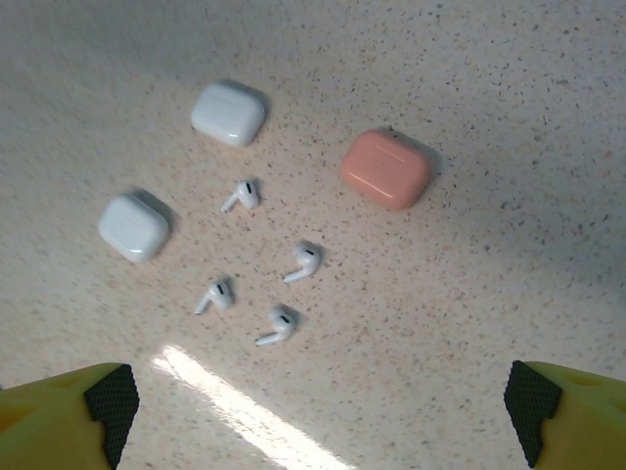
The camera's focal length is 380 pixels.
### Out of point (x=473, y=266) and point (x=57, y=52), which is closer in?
Point (x=473, y=266)

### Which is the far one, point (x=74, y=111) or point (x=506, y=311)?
Point (x=74, y=111)

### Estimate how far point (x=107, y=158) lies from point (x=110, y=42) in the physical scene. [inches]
Roughly 4.8 inches

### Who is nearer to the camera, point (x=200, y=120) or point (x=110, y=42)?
Point (x=200, y=120)

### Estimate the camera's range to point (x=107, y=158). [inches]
Roughly 13.7 inches

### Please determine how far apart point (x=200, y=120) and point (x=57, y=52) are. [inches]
Roughly 8.2 inches

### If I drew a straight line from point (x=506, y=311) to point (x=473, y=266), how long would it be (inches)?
Roughly 1.4 inches

